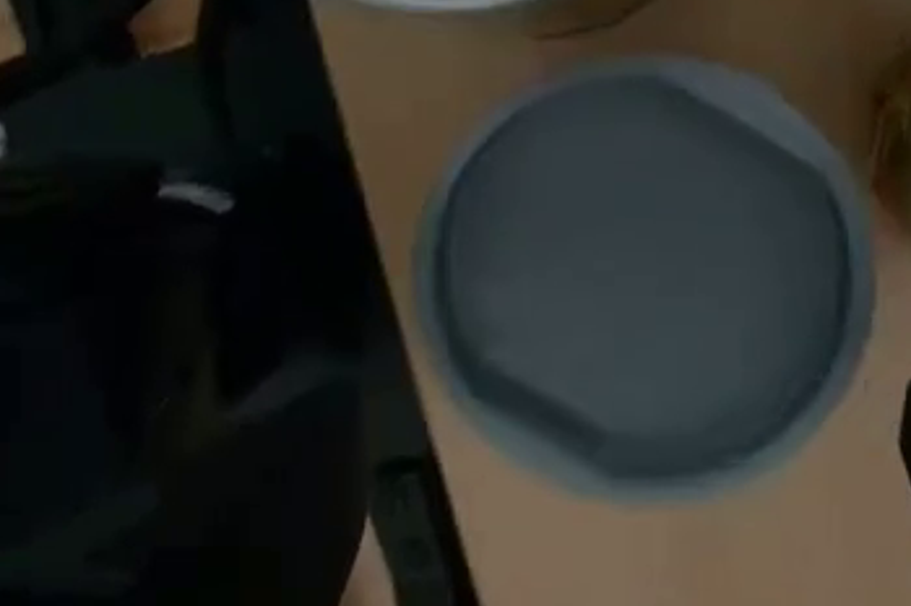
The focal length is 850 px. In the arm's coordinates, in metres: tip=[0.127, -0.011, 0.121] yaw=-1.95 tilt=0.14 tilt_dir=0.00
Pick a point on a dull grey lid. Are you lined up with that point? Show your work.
Dull grey lid: at (644, 263)
Going straight down, the gripper lands at: (651, 366)
Gap right in the picture ≈ -0.001 m
Gap up in the picture ≈ 0.017 m
Picture right, in the arm's axes = (cos(yaw), sin(yaw)) = (cos(-1.95), sin(-1.95)) = (-0.370, -0.929)
Picture up, in the arm's axes = (-sin(yaw), cos(yaw)) = (0.929, -0.370)
Move = gap right × picture right + gap up × picture up = -0.001 × (-0.370, -0.929) + 0.017 × (0.929, -0.370) = (0.016, -0.005) m
Target = tip + move = (0.127, -0.011) + (0.016, -0.005) = (0.143, -0.016) m
Distance to move = √(0.016² + (-0.005)²) = 0.017 m
Lined up (within 0.02 m)? 0.017 < 0.02, so yes
